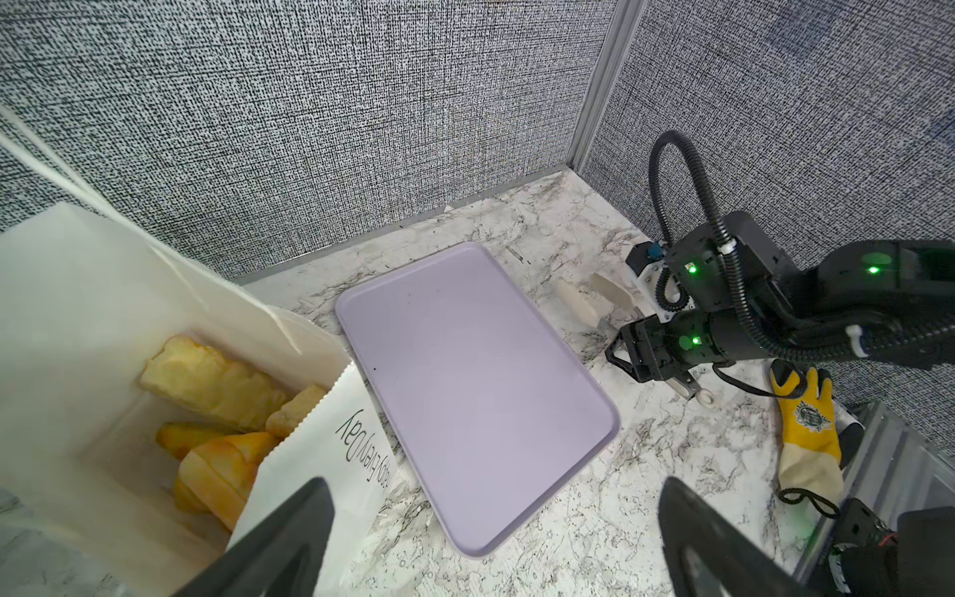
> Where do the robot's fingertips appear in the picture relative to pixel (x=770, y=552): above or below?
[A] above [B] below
[A] above
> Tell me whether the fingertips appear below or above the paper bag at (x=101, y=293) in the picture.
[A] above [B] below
[B] below
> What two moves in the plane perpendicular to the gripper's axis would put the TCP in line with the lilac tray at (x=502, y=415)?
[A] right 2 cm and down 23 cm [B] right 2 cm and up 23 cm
[A] right 2 cm and down 23 cm
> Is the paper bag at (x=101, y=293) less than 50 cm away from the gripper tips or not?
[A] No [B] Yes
[B] Yes
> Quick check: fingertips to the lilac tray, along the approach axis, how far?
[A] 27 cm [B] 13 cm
[A] 27 cm
